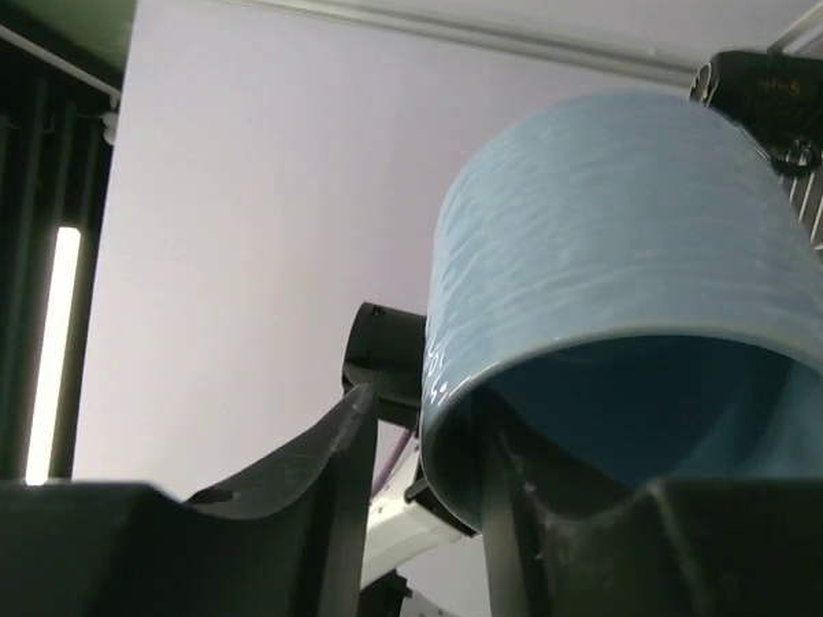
[INFO] left or right the light blue mug: right
